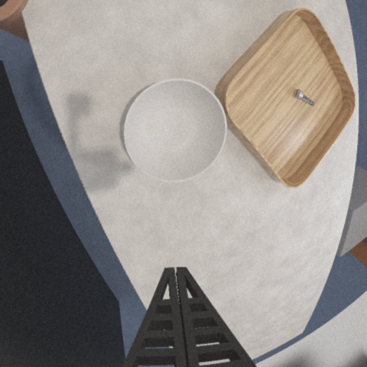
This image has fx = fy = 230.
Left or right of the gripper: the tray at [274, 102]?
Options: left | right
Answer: right
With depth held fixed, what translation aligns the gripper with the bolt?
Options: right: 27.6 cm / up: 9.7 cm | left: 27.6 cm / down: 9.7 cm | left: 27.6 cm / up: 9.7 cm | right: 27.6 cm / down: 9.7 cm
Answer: right: 27.6 cm / up: 9.7 cm
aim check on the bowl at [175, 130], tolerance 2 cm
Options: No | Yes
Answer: No
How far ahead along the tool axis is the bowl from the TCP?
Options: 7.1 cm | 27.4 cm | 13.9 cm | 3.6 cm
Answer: 27.4 cm
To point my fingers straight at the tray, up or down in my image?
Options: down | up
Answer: up
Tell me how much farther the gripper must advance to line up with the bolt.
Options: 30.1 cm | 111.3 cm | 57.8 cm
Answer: 30.1 cm
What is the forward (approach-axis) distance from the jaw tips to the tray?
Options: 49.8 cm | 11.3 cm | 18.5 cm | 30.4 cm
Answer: 30.4 cm
